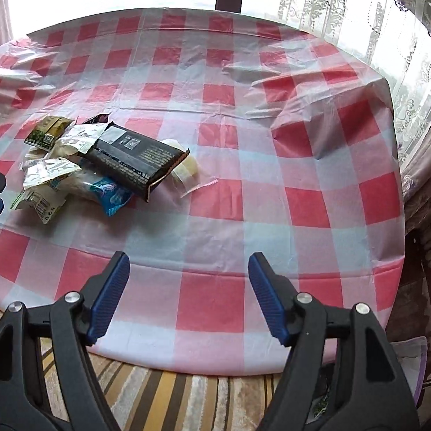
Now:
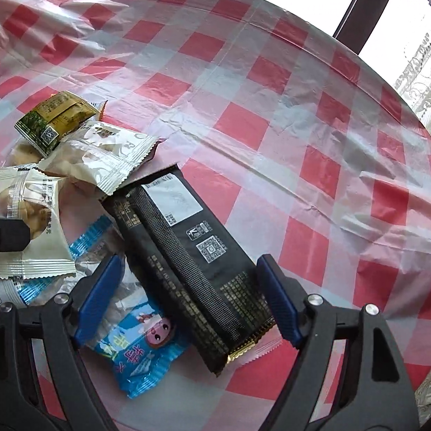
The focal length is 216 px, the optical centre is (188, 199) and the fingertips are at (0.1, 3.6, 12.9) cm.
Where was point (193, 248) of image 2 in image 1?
[123, 147]
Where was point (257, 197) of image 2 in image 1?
[175, 121]
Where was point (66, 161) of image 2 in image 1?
[60, 148]
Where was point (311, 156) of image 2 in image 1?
[208, 89]
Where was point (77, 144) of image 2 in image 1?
[64, 138]
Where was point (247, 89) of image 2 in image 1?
[154, 71]
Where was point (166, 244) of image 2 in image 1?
[109, 151]
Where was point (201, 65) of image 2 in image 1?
[121, 70]
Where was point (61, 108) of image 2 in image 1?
[50, 123]
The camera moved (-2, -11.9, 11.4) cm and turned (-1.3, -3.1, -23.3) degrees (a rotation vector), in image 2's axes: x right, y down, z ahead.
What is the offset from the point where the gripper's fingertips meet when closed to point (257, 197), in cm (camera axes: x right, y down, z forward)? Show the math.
Match in image 1: (175, 121)
Lens distortion: too large to triangulate
Estimated depth: about 19.7 cm
Right of the camera: about 6.5 cm
Down from the camera: about -0.2 cm
Offset = (right, down, depth) - fingertips = (6.5, -0.2, 19.7) - (0.1, 3.6, 12.9) = (6.4, -3.8, 6.8) cm
Between the fingers? no
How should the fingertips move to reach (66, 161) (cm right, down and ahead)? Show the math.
Match in image 1: (60, 148)
Lens distortion: too large to triangulate
Estimated depth: about 13.5 cm
Right of the camera: about -8.8 cm
Down from the camera: about -2.7 cm
Offset = (right, down, depth) - fingertips = (-8.8, -2.7, 13.5) - (0.1, 3.6, 12.9) = (-8.9, -6.3, 0.6) cm
Between the fingers? no
